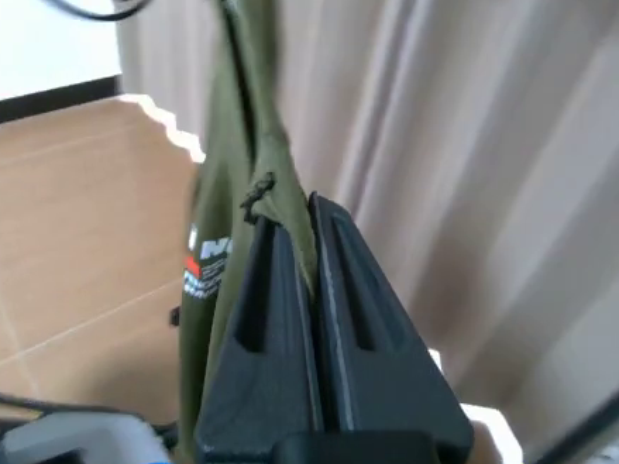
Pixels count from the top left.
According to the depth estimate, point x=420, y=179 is 89.8 centimetres from the camera.
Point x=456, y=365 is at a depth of 110.1 centimetres.
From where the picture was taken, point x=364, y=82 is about 87.8 centimetres away.
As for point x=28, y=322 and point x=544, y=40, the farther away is point x=28, y=322.
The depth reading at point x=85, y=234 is 124.8 centimetres.
